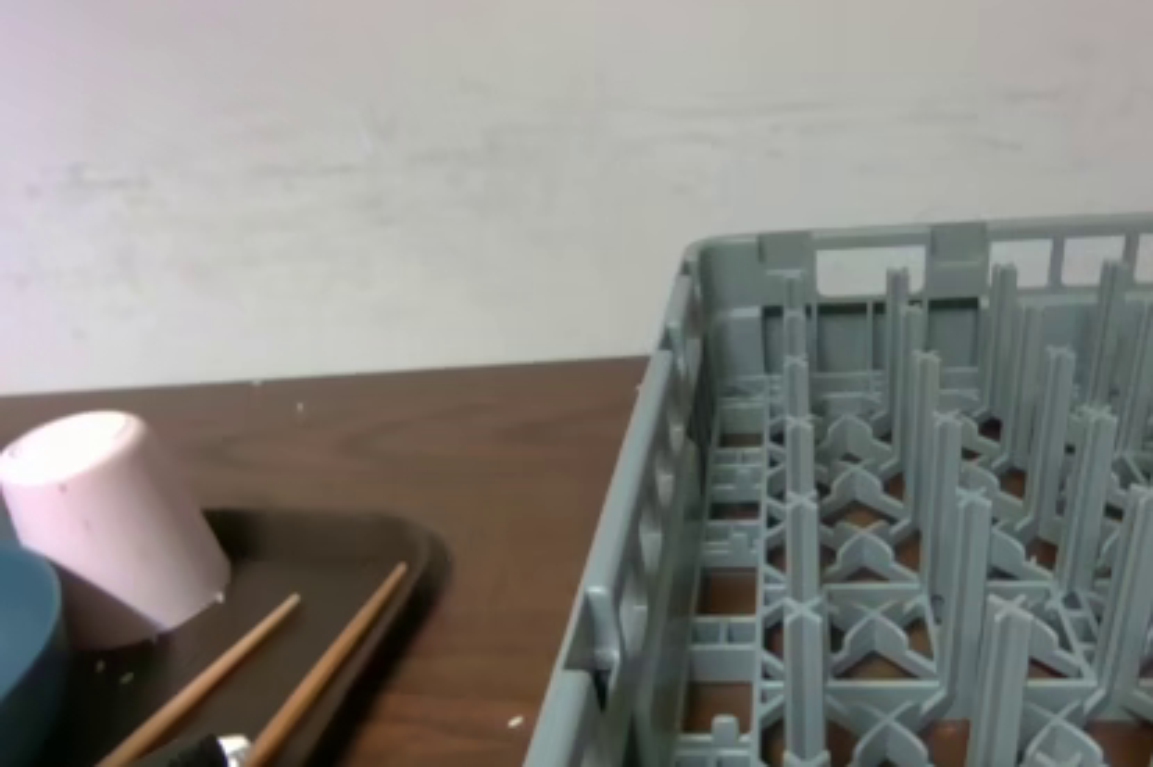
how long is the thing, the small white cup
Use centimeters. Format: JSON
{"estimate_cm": 10.1}
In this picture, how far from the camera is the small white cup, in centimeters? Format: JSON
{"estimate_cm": 35.4}
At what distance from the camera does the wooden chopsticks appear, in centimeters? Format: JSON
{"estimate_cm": 35.3}
